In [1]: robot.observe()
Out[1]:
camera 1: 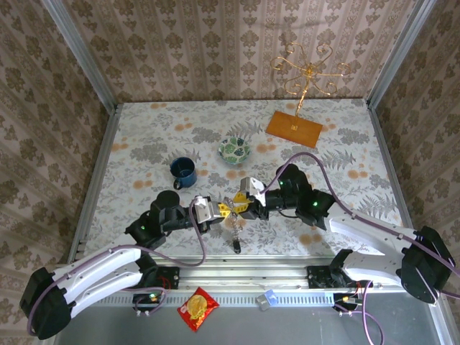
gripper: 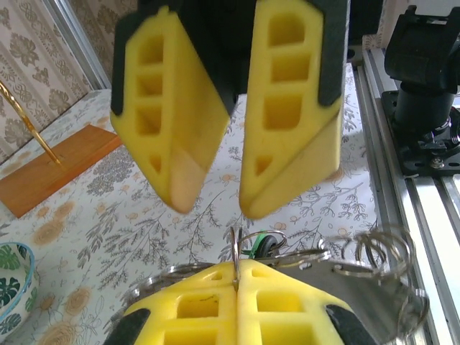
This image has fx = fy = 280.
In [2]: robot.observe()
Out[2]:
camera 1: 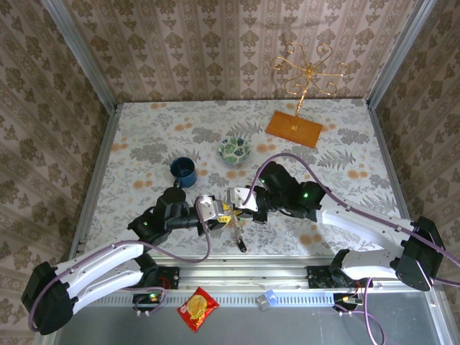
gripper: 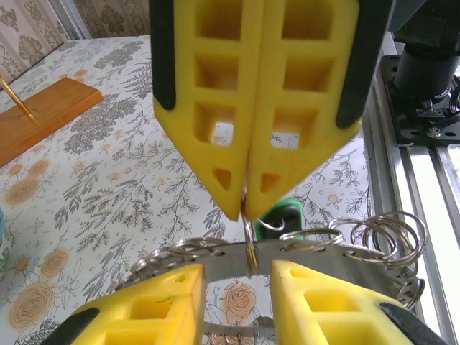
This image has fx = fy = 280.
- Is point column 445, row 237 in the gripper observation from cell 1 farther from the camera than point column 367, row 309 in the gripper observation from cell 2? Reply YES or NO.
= YES.
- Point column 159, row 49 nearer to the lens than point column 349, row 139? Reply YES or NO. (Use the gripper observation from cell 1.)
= YES.
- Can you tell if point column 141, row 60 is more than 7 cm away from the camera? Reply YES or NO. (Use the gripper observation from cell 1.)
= YES.
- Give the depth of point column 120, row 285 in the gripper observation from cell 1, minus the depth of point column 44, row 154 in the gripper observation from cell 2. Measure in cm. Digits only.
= -10.9
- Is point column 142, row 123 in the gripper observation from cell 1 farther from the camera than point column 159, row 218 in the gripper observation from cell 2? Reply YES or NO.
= NO.
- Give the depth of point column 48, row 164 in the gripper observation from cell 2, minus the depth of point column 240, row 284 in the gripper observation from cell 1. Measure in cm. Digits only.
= 32.7
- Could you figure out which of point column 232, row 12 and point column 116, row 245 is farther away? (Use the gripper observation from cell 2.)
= point column 116, row 245
